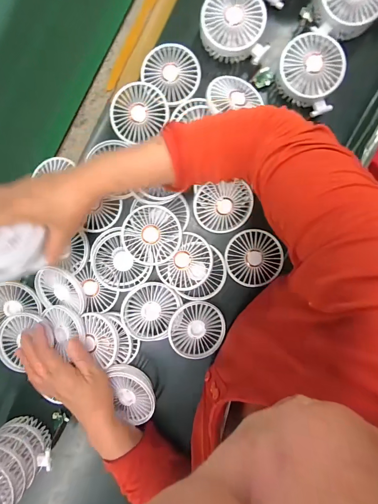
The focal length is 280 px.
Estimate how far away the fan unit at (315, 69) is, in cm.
39.7
